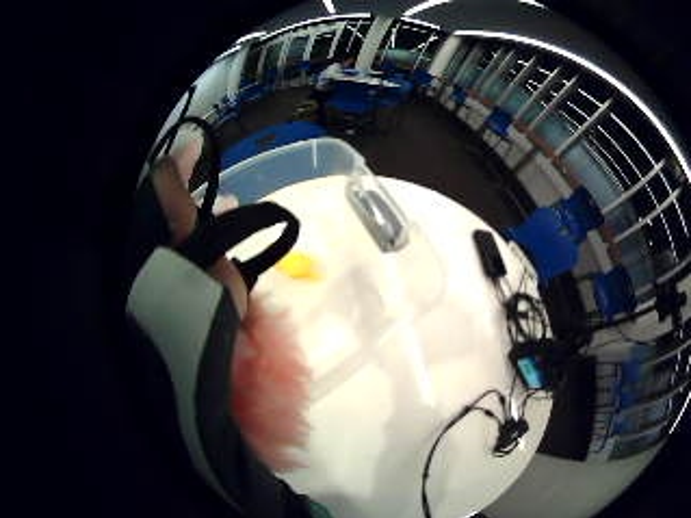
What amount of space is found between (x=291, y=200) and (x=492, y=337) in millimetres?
501

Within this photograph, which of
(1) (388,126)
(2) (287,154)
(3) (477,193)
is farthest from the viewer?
(1) (388,126)

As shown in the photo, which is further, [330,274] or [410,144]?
[410,144]

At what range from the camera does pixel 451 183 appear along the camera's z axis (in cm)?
139.4

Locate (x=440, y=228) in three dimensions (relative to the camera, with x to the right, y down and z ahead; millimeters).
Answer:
(234, -80, 361)

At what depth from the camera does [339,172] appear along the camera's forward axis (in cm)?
24.2

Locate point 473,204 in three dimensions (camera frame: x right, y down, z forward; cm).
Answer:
(125.3, -57.9, 128.0)

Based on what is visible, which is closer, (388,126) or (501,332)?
(501,332)

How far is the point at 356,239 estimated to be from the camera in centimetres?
28.9

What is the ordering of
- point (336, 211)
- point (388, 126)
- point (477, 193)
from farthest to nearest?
1. point (388, 126)
2. point (477, 193)
3. point (336, 211)

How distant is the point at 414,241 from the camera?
0.524ft

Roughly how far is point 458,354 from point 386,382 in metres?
0.15

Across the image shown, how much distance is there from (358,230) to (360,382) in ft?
0.87

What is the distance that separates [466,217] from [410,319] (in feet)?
1.37

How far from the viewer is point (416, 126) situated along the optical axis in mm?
1954

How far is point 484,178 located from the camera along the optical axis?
1.45 meters

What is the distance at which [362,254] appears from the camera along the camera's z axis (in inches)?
11.00

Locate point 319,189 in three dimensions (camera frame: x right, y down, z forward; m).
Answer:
(-0.048, -0.118, 0.274)

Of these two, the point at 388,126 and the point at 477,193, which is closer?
the point at 477,193

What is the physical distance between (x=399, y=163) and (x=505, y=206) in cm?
137.4

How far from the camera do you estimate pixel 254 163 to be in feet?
0.66

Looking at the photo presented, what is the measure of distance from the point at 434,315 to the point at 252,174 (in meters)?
0.39

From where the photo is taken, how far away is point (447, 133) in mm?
1950
